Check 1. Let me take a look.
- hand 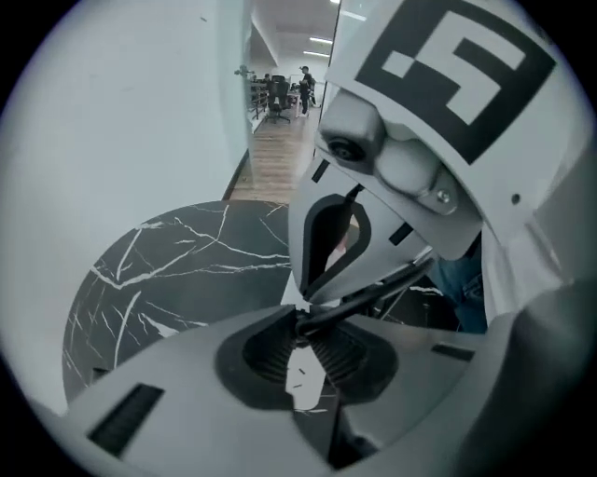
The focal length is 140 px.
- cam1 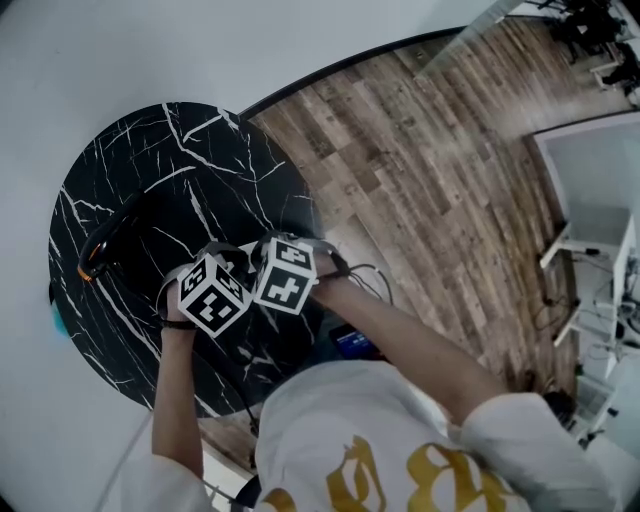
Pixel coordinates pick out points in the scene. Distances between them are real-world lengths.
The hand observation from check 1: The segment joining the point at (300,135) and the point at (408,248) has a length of 3.042 meters.
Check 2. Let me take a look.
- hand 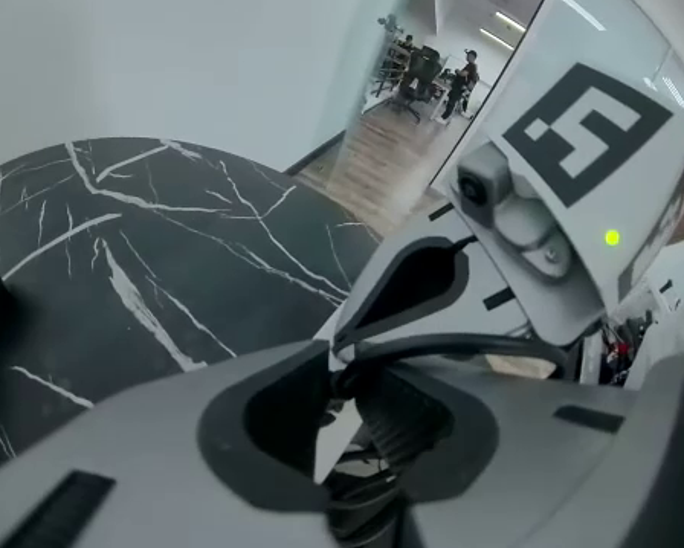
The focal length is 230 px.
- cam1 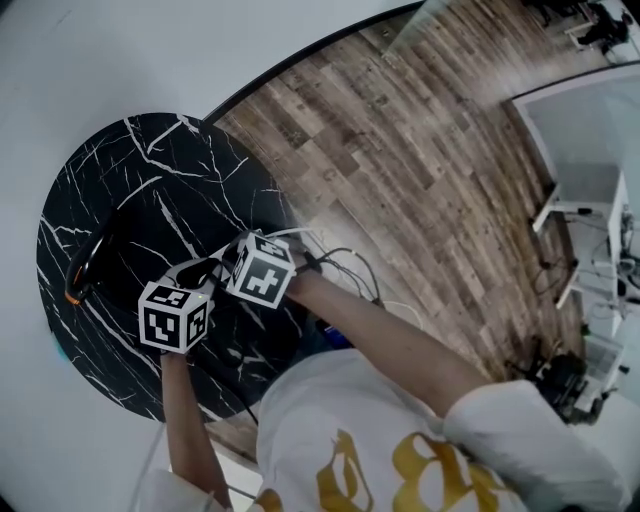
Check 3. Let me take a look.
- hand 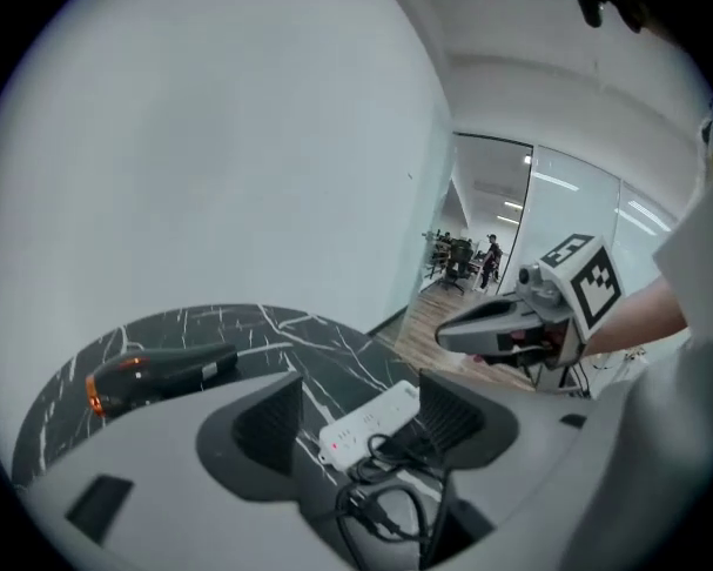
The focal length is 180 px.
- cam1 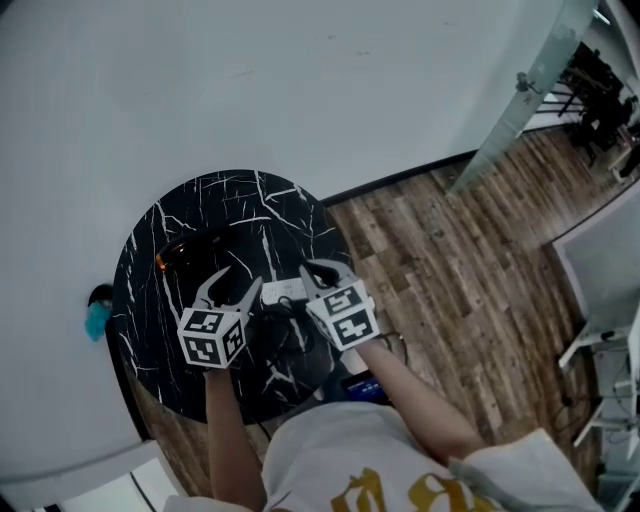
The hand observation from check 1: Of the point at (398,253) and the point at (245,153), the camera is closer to the point at (398,253).
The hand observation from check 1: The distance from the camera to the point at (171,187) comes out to 0.503 meters.
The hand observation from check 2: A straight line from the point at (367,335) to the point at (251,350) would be 0.087 meters long.
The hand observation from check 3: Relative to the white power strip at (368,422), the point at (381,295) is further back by 1.226 meters.
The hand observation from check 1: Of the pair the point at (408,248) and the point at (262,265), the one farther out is the point at (262,265).
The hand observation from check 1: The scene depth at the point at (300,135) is 2.366 meters.
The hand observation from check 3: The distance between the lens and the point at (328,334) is 0.424 meters.
